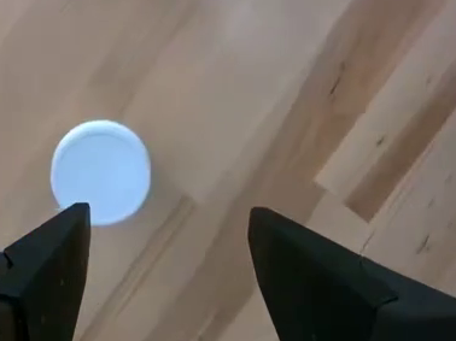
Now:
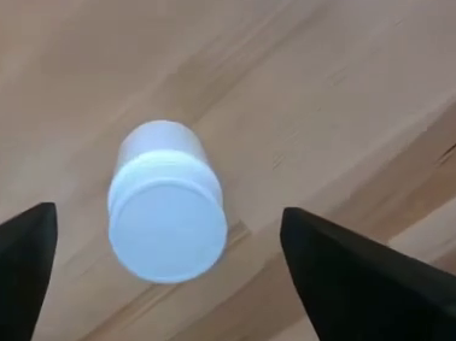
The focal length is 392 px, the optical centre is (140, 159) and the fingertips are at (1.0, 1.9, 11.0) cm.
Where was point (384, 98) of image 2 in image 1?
[264, 62]
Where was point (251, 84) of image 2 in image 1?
[155, 77]
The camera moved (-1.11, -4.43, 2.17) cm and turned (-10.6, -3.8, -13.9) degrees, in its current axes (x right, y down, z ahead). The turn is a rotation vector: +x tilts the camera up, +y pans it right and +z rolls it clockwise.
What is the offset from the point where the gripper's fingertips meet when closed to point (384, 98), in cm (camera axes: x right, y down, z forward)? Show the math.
Match in image 1: (264, 62)
Lens distortion: small
Corrected for the turn = (264, 62) rotated by (10.6, 3.8, 13.9) degrees = (332, 17)
Shift in y = 17 - 98 = -81 px
Pixels from centre = 17 - 159 = -142 px
Depth = (focal length · move down - pixels from centre · move ahead) / shift = (392 · (-4.43) - (-142) · 2.17) / (-81) = (-1736.56 - (-308.14)) / (-81) = -1428.42 / (-81) = 17.6 cm
Right of the camera = (x - centre x) · depth / focal length = (384 - 140) · 17.6 / 392 = 11.0 cm
Down from the camera = (y - centre y) · depth / focal length = (98 - 159) · 17.6 / 392 = -2.7 cm
From the fingertips = (right, down, depth) - fingertips = (11.0, -2.7, 17.6) - (1.0, 1.9, 11.0) = (10.0, -4.6, 6.6) cm
Between the fingers? no
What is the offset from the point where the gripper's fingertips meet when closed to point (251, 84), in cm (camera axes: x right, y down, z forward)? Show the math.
Match in image 1: (155, 77)
Lens distortion: small
Corrected for the turn = (155, 77) rotated by (10.6, 3.8, 13.9) degrees = (212, 7)
Shift in y = 7 - 84 = -77 px
Pixels from centre = 7 - 159 = -152 px
Depth = (focal length · move down - pixels from centre · move ahead) / shift = (392 · (-4.43) - (-152) · 2.17) / (-77) = (-1736.56 - (-329.84)) / (-77) = -1406.72 / (-77) = 18.3 cm
Right of the camera = (x - centre x) · depth / focal length = (251 - 140) · 18.3 / 392 = 5.2 cm
Down from the camera = (y - centre y) · depth / focal length = (84 - 159) · 18.3 / 392 = -3.5 cm
From the fingertips = (right, down, depth) - fingertips = (5.2, -3.5, 18.3) - (1.0, 1.9, 11.0) = (4.2, -5.4, 7.3) cm
Between the fingers? no
